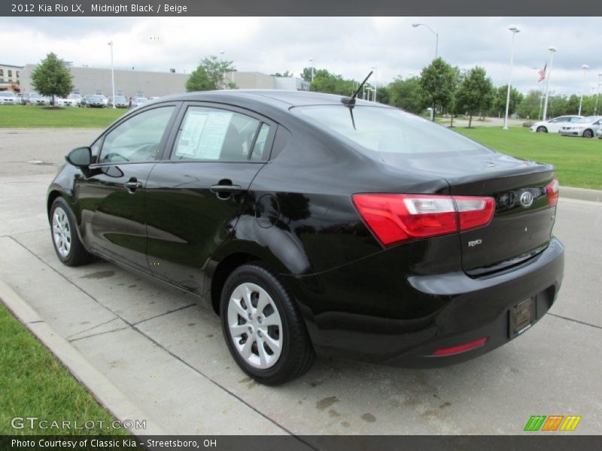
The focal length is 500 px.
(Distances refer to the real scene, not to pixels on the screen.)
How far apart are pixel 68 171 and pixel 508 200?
13.2 ft

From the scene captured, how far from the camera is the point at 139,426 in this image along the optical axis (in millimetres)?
2445

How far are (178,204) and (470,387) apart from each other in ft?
7.14

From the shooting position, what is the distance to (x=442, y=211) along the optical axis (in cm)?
230

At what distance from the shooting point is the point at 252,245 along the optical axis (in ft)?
9.15

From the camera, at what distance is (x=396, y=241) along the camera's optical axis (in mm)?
2309

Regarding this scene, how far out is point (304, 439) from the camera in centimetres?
251

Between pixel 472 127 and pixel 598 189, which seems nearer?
pixel 598 189

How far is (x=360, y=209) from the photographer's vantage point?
2400 millimetres

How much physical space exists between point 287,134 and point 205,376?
1.57 metres

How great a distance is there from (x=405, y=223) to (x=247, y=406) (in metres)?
1.38

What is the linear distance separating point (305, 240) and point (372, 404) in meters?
1.04

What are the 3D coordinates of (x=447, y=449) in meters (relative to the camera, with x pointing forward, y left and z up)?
(2.44, -0.72, -1.10)

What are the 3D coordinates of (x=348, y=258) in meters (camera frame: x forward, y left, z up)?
(2.44, -0.23, -0.16)

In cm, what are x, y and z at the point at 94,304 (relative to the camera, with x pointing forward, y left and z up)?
(409, 170, -65)

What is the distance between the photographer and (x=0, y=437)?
90.3 inches

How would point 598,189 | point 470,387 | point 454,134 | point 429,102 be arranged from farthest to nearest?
point 429,102, point 598,189, point 454,134, point 470,387

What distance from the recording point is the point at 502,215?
252 centimetres

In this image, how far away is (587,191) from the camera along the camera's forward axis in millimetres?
9258

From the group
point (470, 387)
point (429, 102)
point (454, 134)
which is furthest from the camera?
point (429, 102)

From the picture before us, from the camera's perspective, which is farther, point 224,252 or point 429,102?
point 429,102

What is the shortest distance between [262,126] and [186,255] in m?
0.99
